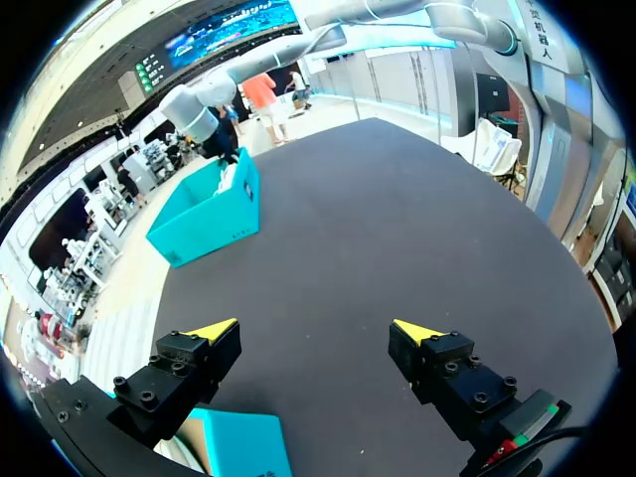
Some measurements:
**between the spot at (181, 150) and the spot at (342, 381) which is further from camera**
the spot at (181, 150)

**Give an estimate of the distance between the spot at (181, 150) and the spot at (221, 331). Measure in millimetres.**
7539 mm

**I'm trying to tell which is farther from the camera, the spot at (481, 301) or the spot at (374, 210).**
the spot at (374, 210)

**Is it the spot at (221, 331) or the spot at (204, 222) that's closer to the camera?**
the spot at (221, 331)

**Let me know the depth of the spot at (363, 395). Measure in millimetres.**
214 mm

